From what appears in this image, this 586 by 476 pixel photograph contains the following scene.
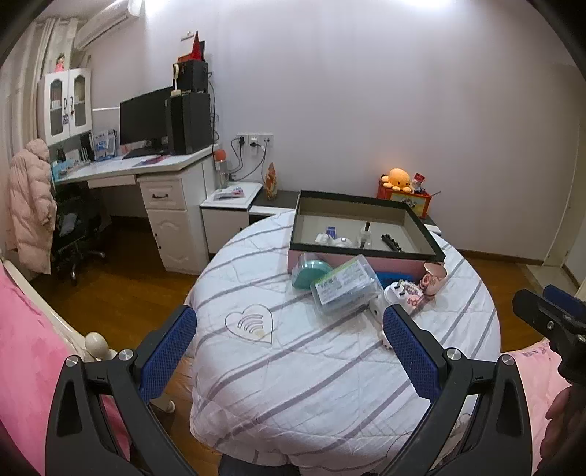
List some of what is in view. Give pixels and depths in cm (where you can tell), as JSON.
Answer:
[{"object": "clear plastic box", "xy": [344, 289]}, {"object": "white striped cloth", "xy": [330, 366], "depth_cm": 23.3}, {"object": "monitor", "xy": [147, 121], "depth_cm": 118.4}, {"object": "teal round case", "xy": [311, 273], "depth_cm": 32.4}]

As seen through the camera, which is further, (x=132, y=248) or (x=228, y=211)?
(x=132, y=248)

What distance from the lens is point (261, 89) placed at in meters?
1.193

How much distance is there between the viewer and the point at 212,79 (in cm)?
115.9

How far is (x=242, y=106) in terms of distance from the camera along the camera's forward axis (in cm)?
126.6

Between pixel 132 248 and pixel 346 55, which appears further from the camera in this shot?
pixel 132 248

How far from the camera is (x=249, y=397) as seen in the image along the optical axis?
20.2 cm

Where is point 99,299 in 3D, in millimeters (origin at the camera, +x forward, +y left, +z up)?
(1090, 1262, -391)

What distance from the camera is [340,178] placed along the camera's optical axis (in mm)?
1456

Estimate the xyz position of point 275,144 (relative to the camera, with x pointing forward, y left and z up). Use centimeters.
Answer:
(138.5, 7.5, 63.7)

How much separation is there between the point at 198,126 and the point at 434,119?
1.527m

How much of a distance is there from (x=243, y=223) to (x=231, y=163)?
49.7 cm

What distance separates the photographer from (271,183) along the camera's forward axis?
1359 millimetres

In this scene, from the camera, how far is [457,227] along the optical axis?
4.918 feet

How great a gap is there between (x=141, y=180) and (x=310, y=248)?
112.8 centimetres

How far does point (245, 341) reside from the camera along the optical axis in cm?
26.1

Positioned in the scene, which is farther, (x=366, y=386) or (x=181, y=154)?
(x=181, y=154)

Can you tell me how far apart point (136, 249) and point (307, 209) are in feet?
5.447
